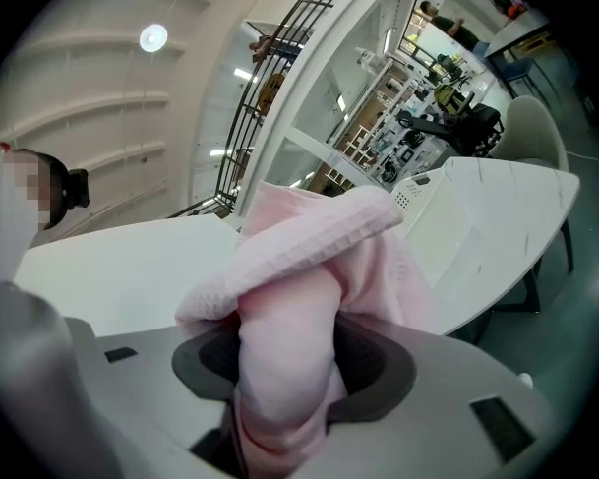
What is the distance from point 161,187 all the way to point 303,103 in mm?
5859

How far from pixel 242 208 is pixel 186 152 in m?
2.63

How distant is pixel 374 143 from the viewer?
2170 millimetres

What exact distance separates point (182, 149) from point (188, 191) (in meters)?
1.51

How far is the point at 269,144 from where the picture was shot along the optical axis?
105.06 inches

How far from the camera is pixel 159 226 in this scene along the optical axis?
1.10 meters

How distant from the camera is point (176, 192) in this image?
4.49 metres

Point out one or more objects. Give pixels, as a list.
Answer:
- basket [441,225]
- cloth [313,265]

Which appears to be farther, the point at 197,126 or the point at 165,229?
the point at 197,126

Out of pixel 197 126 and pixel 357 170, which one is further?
pixel 197 126

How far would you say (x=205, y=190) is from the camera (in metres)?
6.49

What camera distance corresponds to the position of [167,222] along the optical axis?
1.18 meters

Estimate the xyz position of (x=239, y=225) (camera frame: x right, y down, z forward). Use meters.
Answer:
(-1.583, -0.366, 3.738)

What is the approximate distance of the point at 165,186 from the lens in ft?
14.53

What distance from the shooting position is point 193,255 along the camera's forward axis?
43.62 inches

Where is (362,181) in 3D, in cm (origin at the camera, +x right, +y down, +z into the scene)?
(113.1, -103.4, 246.4)

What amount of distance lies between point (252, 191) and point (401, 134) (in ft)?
10.83

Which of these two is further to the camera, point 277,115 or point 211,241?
point 277,115
